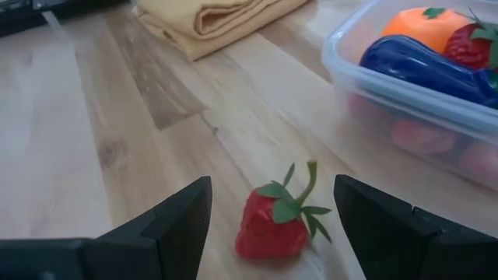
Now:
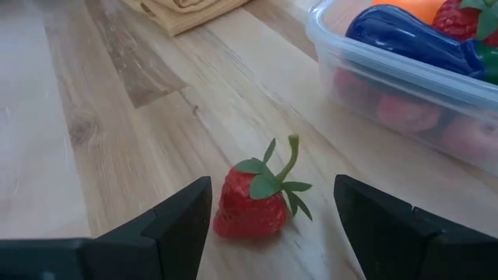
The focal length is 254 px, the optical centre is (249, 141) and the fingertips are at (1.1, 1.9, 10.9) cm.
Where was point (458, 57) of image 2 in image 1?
[471, 85]
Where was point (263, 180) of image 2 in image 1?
[284, 204]
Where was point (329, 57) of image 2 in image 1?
[343, 84]
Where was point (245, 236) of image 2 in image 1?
[266, 257]
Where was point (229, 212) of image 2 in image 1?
[251, 234]
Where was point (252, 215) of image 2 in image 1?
[273, 237]
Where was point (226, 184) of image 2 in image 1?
[247, 207]
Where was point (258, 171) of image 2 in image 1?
[279, 195]
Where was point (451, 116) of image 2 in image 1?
[468, 141]
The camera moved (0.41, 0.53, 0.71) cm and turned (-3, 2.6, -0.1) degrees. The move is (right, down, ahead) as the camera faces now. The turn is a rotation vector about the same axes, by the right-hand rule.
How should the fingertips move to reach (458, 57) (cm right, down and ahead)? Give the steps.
Match in image 1: (471, 85)
Lens distortion: small
With the camera's turn undone = (471, 85) rotated by (3, -2.6, 0.1) degrees = (454, 74)
Shift in y = 74 − 57 = 17 px
Pixels from centre = 74 − 141 = -67 px
Depth = (focal length × move down − pixels from centre × move ahead) / shift = (254 × 0.53 − (-67) × 0.71) / 17 = (134.62 − (-47.57)) / 17 = 182.19 / 17 = 10.7 cm
Right of the camera ≈ 8.9 cm
Down from the camera ≈ -3.7 cm
Offset = (right, down, depth) − fingertips = (8.9, -3.7, 10.7) − (1.1, 1.9, 10.9) = (7.8, -5.6, -0.2) cm
Is that point where the fingertips would close? no
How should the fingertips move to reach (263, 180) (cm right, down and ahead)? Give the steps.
Match in image 1: (284, 204)
Lens distortion: small
With the camera's turn undone = (284, 204) rotated by (3, -2.6, 0.1) degrees = (272, 190)
Shift in y = 190 − 180 = 10 px
Pixels from centre = 190 − 141 = 49 px
Depth = (focal length × move down − pixels from centre × move ahead) / shift = (254 × 0.53 − 49 × 0.71) / 10 = (134.62 − 34.79) / 10 = 99.83 / 10 = 10.0 cm
Right of the camera = (x − centre x) × depth / focal length = (263 − 249) × 10.0 / 254 = 0.6 cm
Down from the camera = (y − centre y) × depth / focal length = (180 − 141) × 10.0 / 254 = 1.5 cm
Offset = (right, down, depth) − fingertips = (0.6, 1.5, 10.0) − (1.1, 1.9, 10.9) = (-0.5, -0.4, -0.9) cm
Is that point where the fingertips would close? yes
